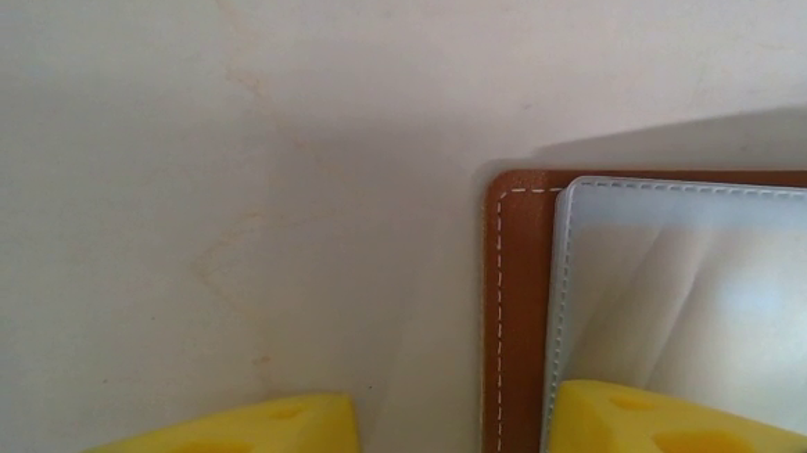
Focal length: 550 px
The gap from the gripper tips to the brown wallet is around 38 millimeters.
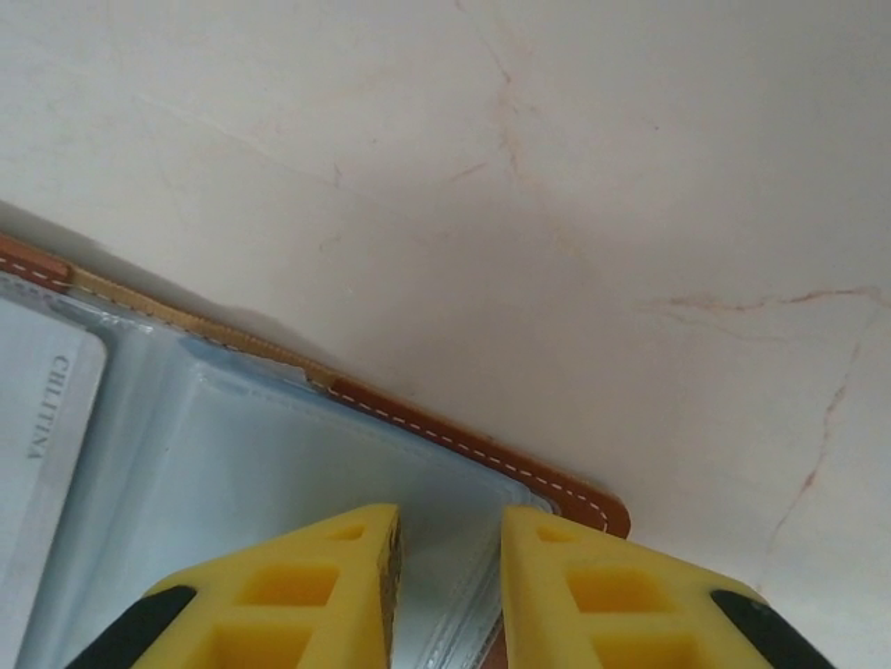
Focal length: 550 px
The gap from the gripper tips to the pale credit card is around 70 millimeters.
